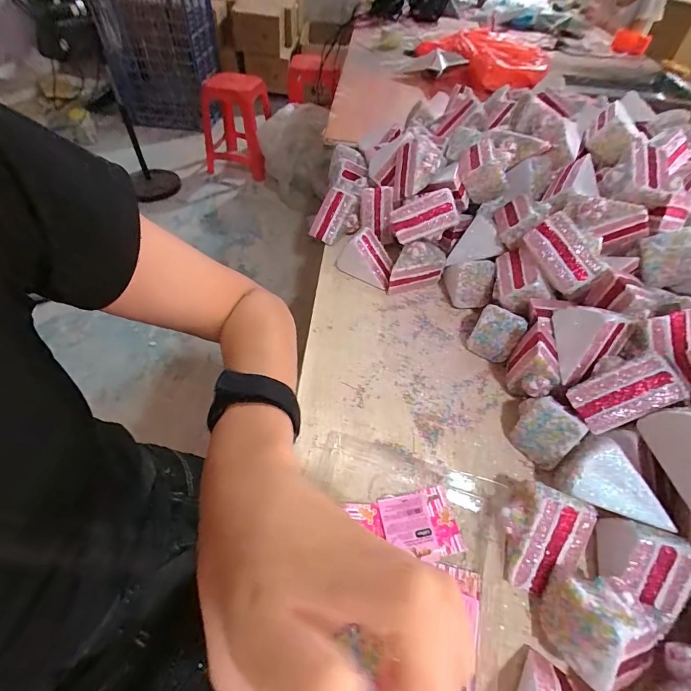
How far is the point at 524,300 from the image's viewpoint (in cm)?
45.2

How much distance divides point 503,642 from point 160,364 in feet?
4.16

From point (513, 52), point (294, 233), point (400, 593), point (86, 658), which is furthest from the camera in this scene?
point (294, 233)

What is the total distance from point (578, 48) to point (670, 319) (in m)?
2.04

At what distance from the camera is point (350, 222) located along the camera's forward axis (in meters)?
0.61

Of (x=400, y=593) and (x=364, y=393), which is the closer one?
(x=400, y=593)

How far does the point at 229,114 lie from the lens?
240.9cm

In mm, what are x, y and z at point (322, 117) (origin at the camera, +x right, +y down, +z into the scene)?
(-114, -1118, 1820)

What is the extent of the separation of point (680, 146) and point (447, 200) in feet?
1.29

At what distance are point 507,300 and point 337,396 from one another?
241 mm

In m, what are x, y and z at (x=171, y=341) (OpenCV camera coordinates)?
(-0.615, -0.015, 1.315)

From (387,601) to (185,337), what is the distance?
134.4cm

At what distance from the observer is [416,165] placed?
0.54 m

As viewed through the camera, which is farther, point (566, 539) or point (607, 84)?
point (607, 84)

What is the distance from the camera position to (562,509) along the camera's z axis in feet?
1.03

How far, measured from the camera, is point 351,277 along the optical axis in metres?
0.56

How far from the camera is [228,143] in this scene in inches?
94.01

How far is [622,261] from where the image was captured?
0.45m

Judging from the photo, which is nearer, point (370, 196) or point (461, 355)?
point (461, 355)

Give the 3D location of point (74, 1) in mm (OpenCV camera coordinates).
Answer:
(-1106, -1405, 1516)

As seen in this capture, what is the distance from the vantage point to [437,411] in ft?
1.41

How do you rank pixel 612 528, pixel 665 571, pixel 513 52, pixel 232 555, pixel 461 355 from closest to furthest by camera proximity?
pixel 232 555
pixel 665 571
pixel 612 528
pixel 461 355
pixel 513 52

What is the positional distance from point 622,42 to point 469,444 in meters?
2.31
